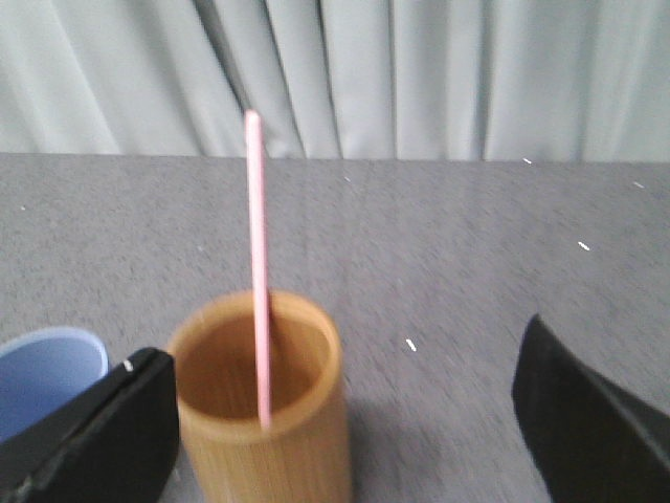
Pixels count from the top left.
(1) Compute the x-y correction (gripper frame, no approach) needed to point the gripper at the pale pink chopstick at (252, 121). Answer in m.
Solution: Go 0.042 m to the left and 0.037 m up.
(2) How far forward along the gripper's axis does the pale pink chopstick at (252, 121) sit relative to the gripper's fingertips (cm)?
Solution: 15.4 cm along the approach axis.
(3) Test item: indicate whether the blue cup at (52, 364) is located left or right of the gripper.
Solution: It's left for the blue cup at (52, 364).
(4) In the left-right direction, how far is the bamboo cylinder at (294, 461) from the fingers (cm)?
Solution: Probably 1.9 cm to the left.
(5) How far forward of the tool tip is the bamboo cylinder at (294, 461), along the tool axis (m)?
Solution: Around 0.075 m forward.
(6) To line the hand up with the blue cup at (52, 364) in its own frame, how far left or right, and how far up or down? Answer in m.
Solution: The alignment correction needed for the blue cup at (52, 364) in the tool frame is 0.163 m to the left and 0.100 m down.
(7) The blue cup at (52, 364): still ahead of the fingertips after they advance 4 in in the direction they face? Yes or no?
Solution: Yes.
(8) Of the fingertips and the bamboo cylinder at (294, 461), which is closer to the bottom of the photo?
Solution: The bamboo cylinder at (294, 461) is closer to the bottom edge than the fingertips.
